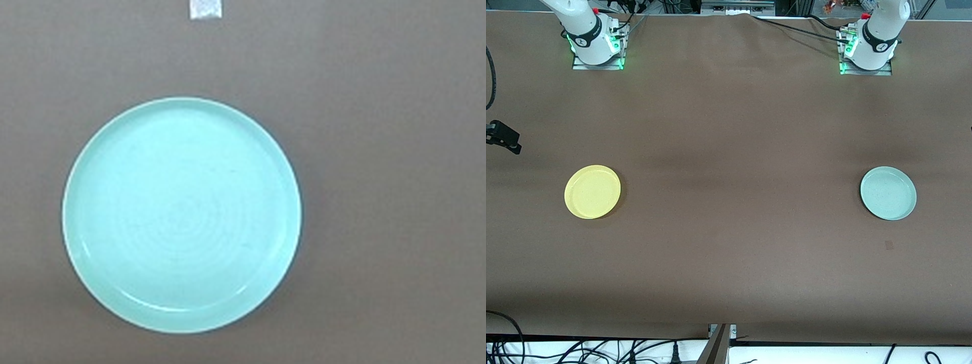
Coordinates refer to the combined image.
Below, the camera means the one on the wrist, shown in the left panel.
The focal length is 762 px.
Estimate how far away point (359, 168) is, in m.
0.601
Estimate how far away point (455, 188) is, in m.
0.603
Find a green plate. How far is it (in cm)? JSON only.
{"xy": [183, 213], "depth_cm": 60.5}
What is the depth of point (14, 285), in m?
0.612
